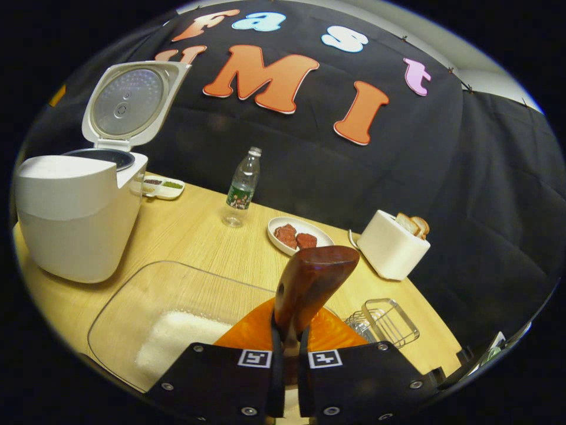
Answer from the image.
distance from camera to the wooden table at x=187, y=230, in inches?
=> ~15.5 inches.
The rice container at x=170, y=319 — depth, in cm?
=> ~17.4 centimeters.
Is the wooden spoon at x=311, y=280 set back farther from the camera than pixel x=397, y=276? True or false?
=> False.
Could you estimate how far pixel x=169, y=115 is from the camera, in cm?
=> ~51.7 centimeters.
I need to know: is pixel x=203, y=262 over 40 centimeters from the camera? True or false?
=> False.
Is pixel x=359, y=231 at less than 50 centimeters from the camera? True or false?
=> False.
